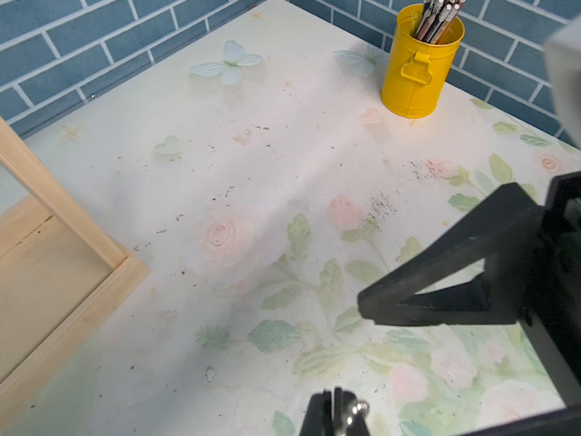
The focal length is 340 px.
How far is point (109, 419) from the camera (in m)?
0.297
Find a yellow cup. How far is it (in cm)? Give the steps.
Position in the image: (418, 69)
Edge pixels: (390, 52), (448, 73)
Size in the image = sqrt((448 - 390)^2 + (73 - 52)^2) = 62 px
Actual size: about 8.5 cm
Distance = focal length * actual size / size in the image = 340 * 8.5 / 62 = 46.6 cm
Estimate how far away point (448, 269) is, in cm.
13.1
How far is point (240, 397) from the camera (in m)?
0.312
